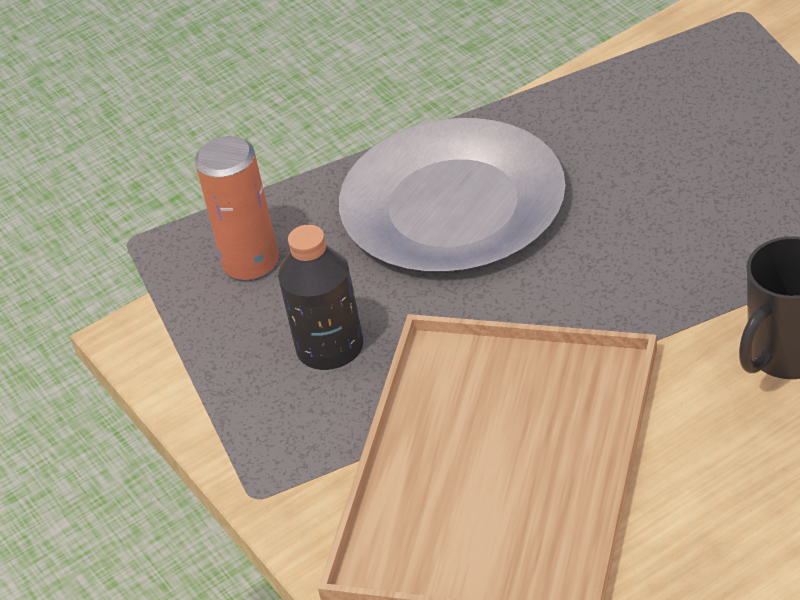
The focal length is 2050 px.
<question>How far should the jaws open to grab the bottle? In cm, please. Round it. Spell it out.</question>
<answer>Six centimetres.</answer>
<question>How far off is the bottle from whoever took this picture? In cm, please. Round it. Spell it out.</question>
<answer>One hundred seventy-two centimetres.</answer>
